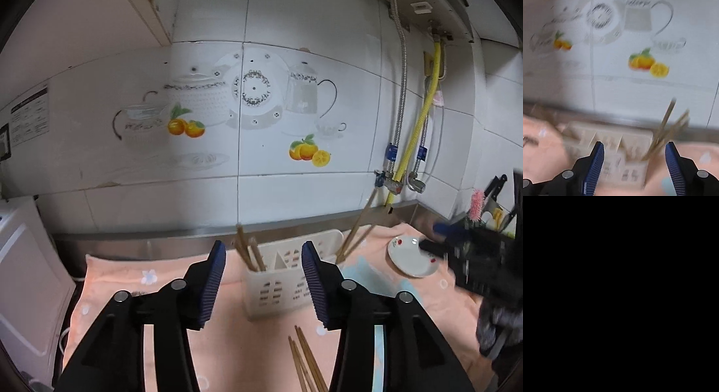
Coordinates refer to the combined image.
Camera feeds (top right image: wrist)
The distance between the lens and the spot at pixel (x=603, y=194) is 0.322 m.
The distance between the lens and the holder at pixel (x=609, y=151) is 0.281 m.
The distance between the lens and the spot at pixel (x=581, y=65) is 0.411 m.
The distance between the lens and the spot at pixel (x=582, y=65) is 0.409 m.
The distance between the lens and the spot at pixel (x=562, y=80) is 0.450 m.
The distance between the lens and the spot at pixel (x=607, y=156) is 0.286 m.
